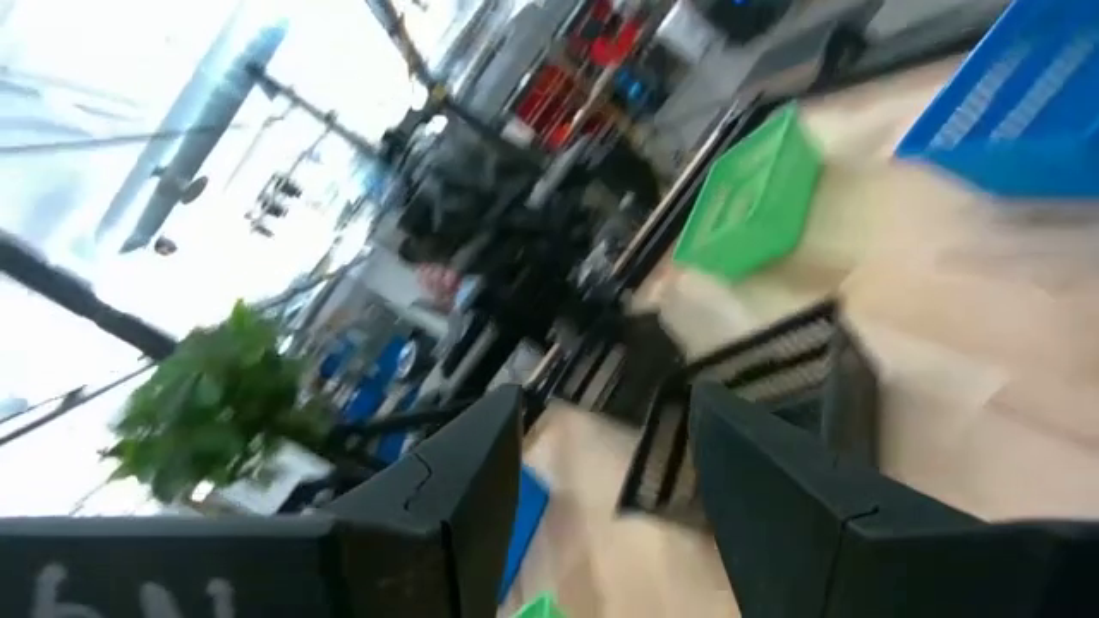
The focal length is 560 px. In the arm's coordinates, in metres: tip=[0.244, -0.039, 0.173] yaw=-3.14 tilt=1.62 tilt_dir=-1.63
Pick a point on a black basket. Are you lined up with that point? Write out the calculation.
Black basket: pixel (795, 368)
Where the gripper would land if it went straight down: below the image
Gap right in the image ~ 0.019 m
Gap up in the image ~ 0.214 m
Image right, in the arm's axes = (cos(yaw), sin(yaw)) = (cos(-3.14), sin(-3.14)) = (-1.000, -0.002)
Image up, in the arm's axes = (-sin(yaw), cos(yaw)) = (0.002, -1.000)
Move = gap right * image right + gap up * image up = 0.019 * (-1.000, -0.002) + 0.214 * (0.002, -1.000) = (-0.019, -0.214) m
New position = tip + move = (0.244, -0.039) + (-0.019, -0.214) = (0.225, -0.253) m
Distance to move = sqrt((-0.019)**2 + (-0.214)**2) = 0.215 m
Lined up (within 0.02 m)? 0.215 >= 0.02, so no
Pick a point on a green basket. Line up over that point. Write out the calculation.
Green basket: pixel (746, 224)
Where the gripper would land if it went straight down: below the image
Gap right in the image ~ 0.082 m
Gap up in the image ~ 0.375 m
Image right, in the arm's axes = (cos(yaw), sin(yaw)) = (cos(-3.14), sin(-3.14)) = (-1.000, -0.002)
Image up, in the arm's axes = (-sin(yaw), cos(yaw)) = (0.002, -1.000)
Move = gap right * image right + gap up * image up = 0.082 * (-1.000, -0.002) + 0.375 * (0.002, -1.000) = (-0.081, -0.375) m
New position = tip + move = (0.244, -0.039) + (-0.081, -0.375) = (0.163, -0.414) m
Distance to move = sqrt((-0.081)**2 + (-0.375)**2) = 0.384 m
Lined up already (within 0.02 m)? 0.384 >= 0.02, so no
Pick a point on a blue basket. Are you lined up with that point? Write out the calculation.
Blue basket: pixel (1043, 43)
Where the gripper would land if it went straight down: below the image
Gap right in the image ~ 0.250 m
Gap up in the image ~ 0.254 m
Image right, in the arm's axes = (cos(yaw), sin(yaw)) = (cos(-3.14), sin(-3.14)) = (-1.000, -0.002)
Image up, in the arm's axes = (-sin(yaw), cos(yaw)) = (0.002, -1.000)
Move = gap right * image right + gap up * image up = 0.250 * (-1.000, -0.002) + 0.254 * (0.002, -1.000) = (-0.249, -0.255) m
New position = tip + move = (0.244, -0.039) + (-0.249, -0.255) = (-0.005, -0.294) m
Distance to move = sqrt((-0.249)**2 + (-0.255)**2) = 0.356 m
Lined up (within 0.02 m)? 0.356 >= 0.02, so no
